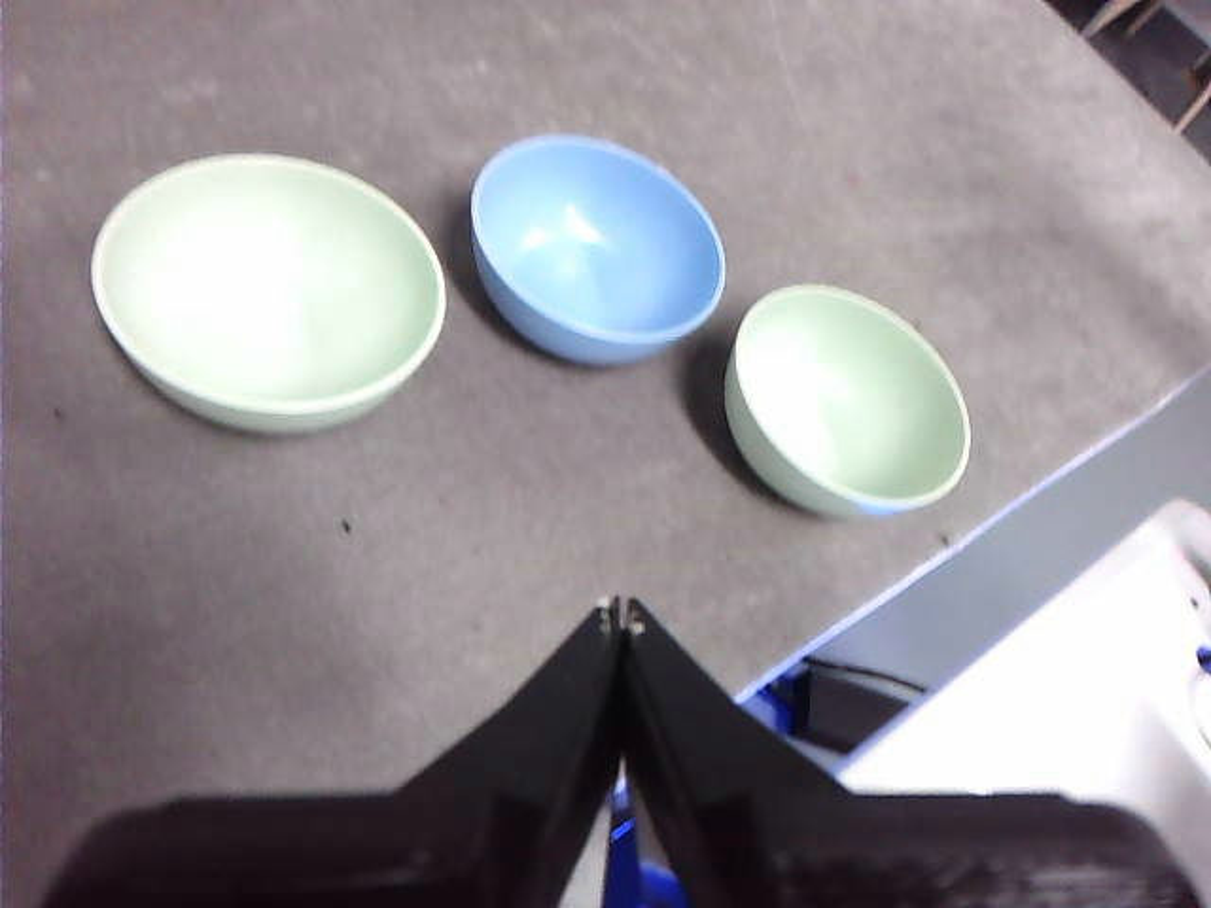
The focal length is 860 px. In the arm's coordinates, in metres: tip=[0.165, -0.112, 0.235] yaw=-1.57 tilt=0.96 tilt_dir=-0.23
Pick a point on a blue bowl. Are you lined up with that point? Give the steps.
Blue bowl: pixel (596, 250)
Spot straight below the gripper: (429, 853)
Offset right in the image ≈ 0.058 m
Offset up in the image ≈ 0.322 m
Image right, in the arm's axes = (cos(yaw), sin(yaw)) = (cos(-1.57), sin(-1.57)) = (0.001, -1.000)
Image up, in the arm's axes = (-sin(yaw), cos(yaw)) = (1.000, 0.001)
Move = offset right × image right + offset up × image up = 0.058 × (0.001, -1.000) + 0.322 × (1.000, 0.001) = (0.322, -0.058) m
New position = tip + move = (0.165, -0.112) + (0.322, -0.058) = (0.487, -0.170) m
Length of the move = √(0.322² + (-0.058)²) = 0.327 m
Lined up (within 0.02 m)? 0.327 ≥ 0.02, so no
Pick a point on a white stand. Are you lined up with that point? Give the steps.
White stand: pixel (1060, 681)
Spot straight below the gripper: (429, 853)
Offset right in the image ≈ 0.342 m
Offset up in the image ≈ 0.104 m
Image right, in the arm's axes = (cos(yaw), sin(yaw)) = (cos(-1.57), sin(-1.57)) = (0.001, -1.000)
Image up, in the arm's axes = (-sin(yaw), cos(yaw)) = (1.000, 0.001)
Move = offset right × image right + offset up × image up = 0.342 × (0.001, -1.000) + 0.104 × (1.000, 0.001) = (0.104, -0.342) m
New position = tip + move = (0.165, -0.112) + (0.104, -0.342) = (0.269, -0.454) m
Length of the move = √(0.104² + (-0.342)²) = 0.357 m
Lined up (within 0.02 m)? 0.357 ≥ 0.02, so no
